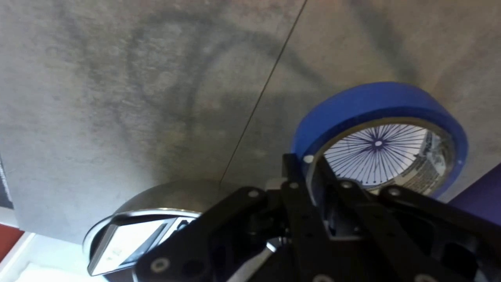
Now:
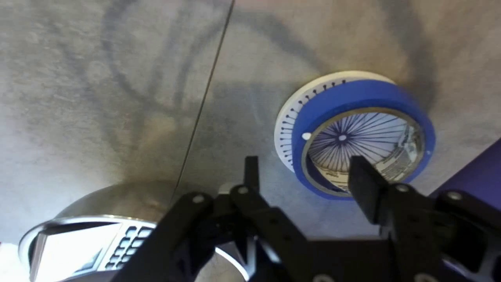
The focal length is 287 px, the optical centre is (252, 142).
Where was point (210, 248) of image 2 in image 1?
on the gripper
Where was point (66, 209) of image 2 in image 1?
[128, 204]
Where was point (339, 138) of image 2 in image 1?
[375, 143]
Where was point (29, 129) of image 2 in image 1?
[93, 130]
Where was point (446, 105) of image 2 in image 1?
[475, 115]
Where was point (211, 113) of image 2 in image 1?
[260, 119]
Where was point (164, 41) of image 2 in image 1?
[228, 56]
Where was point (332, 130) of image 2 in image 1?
[370, 136]
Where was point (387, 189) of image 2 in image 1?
on the gripper
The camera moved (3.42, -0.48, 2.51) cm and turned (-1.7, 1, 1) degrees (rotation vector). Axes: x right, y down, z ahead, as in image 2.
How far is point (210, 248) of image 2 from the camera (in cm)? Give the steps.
In image 1: it moves with the camera, so can't triangulate
Depth ~ 11.8 cm
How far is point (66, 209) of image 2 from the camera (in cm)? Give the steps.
In image 1: (128, 204)
Lens distortion: small
Without the rotation = (128, 204) rotated by (1.7, -1, -1) degrees = (124, 198)
Disparity in x = 124 - 66 = 58 px
Pixels from centre = 124 - 252 = -128 px
Depth = (focal length * move right - pixels from centre * move ahead) / disparity = (287 * 3.42 - (-128) * 2.51) / 58 = (981.54 - (-321.28)) / 58 = 1302.82 / 58 = 22.5 cm
